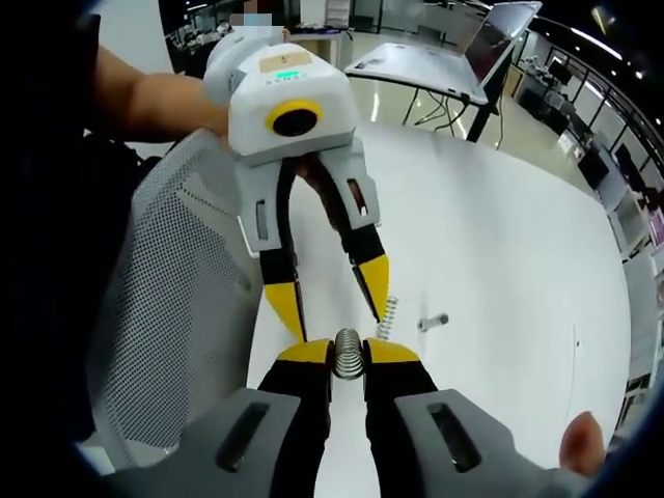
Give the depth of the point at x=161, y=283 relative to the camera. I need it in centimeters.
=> 15.8
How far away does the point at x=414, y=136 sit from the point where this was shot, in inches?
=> 16.6
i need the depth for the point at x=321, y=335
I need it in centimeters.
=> 23.9
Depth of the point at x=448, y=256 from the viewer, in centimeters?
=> 28.8
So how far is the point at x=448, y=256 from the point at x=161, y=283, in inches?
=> 13.9
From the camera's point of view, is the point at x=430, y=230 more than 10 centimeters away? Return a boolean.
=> True
